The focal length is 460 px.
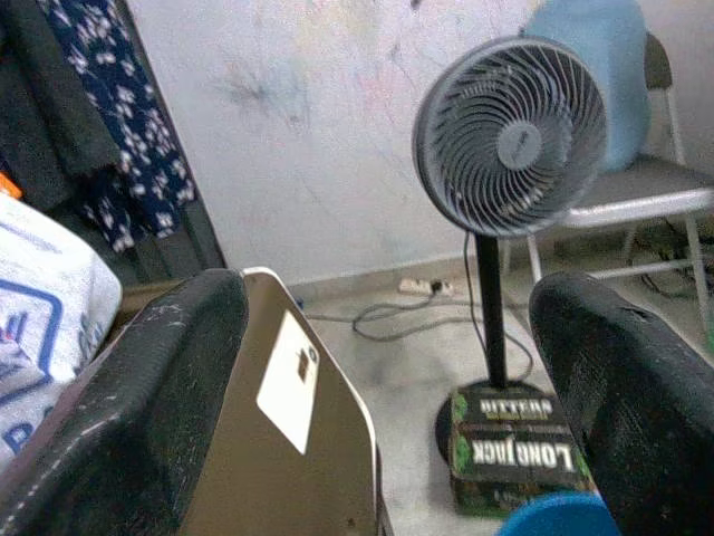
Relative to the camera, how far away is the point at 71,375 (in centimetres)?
24.9

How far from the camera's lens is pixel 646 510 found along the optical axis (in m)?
0.064

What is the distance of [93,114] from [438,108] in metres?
0.554

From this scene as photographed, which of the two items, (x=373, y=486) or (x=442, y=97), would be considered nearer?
(x=373, y=486)

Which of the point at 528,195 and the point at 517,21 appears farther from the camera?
the point at 517,21

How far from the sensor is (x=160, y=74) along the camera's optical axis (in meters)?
1.195

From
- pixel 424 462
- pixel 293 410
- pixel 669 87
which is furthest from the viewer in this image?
pixel 669 87

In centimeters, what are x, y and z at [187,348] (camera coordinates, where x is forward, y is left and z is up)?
(6.8, 2.6, -1.2)

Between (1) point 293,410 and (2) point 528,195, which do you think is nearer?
(1) point 293,410

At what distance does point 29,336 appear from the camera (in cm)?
24.0

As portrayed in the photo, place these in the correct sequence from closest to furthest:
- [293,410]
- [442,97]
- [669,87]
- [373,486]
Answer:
[293,410] < [373,486] < [442,97] < [669,87]

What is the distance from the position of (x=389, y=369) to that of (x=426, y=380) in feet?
0.342

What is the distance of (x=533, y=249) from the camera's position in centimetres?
114.1

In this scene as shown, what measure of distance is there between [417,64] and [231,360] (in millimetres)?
1275

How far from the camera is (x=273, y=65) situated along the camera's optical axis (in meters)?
1.204

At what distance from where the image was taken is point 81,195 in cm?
80.4

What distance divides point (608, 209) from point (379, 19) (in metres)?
0.738

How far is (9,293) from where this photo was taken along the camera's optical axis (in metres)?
0.246

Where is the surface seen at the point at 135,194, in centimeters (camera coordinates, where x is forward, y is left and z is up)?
(83.9, 41.9, 13.3)

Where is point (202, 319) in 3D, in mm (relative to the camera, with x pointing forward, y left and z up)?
(75, 26, -9)

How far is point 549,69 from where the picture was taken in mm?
573

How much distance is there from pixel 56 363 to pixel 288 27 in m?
1.145

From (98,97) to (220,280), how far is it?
0.858 meters
